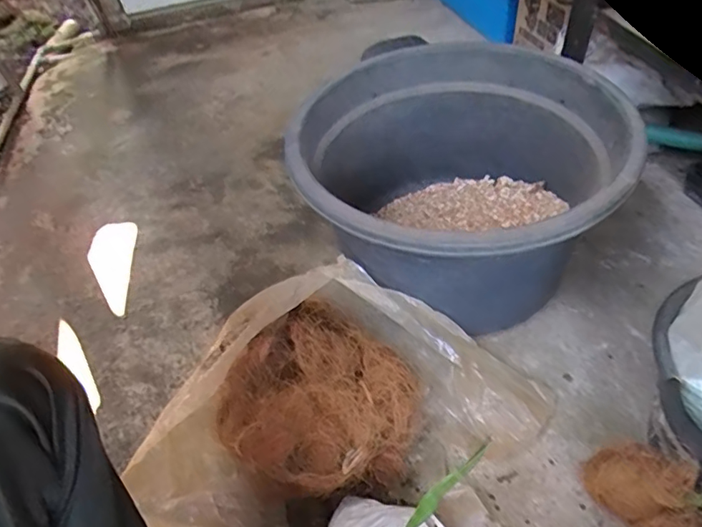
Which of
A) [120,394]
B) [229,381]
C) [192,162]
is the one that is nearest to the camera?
[229,381]

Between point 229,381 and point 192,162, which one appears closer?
point 229,381

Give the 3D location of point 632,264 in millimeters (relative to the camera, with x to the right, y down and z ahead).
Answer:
(486, 2, 887)

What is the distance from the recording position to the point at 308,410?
63.2 centimetres

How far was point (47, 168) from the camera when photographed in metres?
1.27

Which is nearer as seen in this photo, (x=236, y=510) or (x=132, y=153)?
(x=236, y=510)

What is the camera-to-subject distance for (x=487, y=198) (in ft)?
3.11

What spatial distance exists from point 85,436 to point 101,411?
0.48 m

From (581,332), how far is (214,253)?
67.6cm

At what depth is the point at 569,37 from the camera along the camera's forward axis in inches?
33.79

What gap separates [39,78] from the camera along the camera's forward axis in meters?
1.57

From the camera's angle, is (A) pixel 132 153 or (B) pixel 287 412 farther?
(A) pixel 132 153

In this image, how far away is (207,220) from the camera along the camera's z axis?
42.75 inches

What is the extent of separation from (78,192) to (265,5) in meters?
0.94

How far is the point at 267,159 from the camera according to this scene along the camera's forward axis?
118.3 centimetres

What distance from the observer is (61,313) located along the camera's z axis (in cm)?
95.2

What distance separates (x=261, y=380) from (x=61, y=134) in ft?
3.36

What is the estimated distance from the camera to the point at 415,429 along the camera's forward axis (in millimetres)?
675

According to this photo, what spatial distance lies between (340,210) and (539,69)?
436 mm

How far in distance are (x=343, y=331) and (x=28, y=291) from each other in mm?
663

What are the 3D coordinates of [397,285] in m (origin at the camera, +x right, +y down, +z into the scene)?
(0.067, 0.031, 0.739)

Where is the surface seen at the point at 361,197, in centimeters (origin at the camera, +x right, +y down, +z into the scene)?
(2.1, -12.7, 99.0)

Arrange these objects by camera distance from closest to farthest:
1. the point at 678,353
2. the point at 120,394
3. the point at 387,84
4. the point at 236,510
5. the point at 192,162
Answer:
the point at 678,353, the point at 236,510, the point at 120,394, the point at 387,84, the point at 192,162
